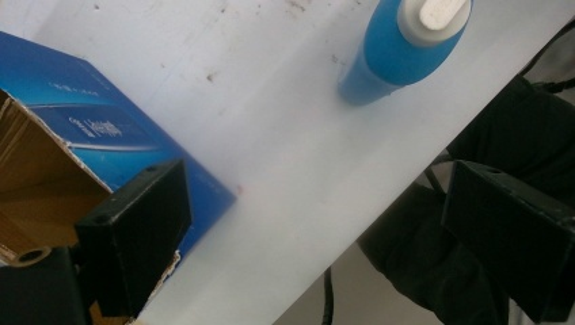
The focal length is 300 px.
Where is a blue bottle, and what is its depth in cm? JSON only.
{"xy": [415, 27], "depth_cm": 14.6}
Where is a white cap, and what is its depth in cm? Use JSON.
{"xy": [431, 19], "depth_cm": 13.8}
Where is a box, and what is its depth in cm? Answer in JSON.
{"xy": [80, 138], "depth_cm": 21.4}
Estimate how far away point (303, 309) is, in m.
1.018
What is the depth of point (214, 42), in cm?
33.6
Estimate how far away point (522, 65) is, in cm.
32.0
